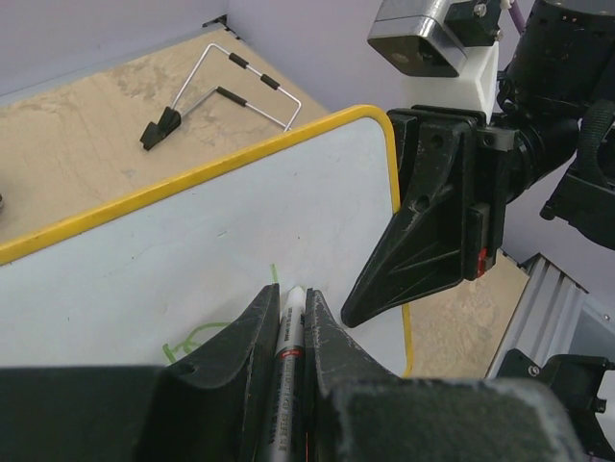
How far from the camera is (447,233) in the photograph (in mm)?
221

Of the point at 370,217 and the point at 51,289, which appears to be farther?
the point at 370,217

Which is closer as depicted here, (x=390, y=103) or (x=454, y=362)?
(x=454, y=362)

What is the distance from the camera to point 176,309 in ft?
0.493

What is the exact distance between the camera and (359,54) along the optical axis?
61.9 cm

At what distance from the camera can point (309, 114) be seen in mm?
649

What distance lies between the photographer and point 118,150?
1.645 feet

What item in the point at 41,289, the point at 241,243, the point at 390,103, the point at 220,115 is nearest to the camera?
the point at 41,289

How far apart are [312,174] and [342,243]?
0.043 m

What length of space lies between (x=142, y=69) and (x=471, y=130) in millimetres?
570

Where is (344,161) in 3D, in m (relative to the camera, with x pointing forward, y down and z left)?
(0.179, -0.035, -0.015)

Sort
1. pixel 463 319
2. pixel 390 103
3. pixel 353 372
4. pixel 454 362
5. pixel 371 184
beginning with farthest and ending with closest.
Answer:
1. pixel 390 103
2. pixel 463 319
3. pixel 454 362
4. pixel 371 184
5. pixel 353 372

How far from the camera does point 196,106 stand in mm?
581

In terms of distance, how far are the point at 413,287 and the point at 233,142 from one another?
1.369ft

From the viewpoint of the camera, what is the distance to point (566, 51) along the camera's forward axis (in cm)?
20.6

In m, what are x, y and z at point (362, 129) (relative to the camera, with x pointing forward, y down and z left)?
(0.180, -0.050, -0.024)

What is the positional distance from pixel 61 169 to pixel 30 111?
10.9 cm

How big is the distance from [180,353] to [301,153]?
0.326 ft

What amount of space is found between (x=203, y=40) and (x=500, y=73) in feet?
1.914

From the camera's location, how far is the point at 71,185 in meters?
0.458

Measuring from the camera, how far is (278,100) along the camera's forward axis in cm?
64.0

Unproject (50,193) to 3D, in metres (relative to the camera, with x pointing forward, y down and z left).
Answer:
(0.444, -0.048, 0.315)

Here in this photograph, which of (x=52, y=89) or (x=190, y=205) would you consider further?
(x=52, y=89)
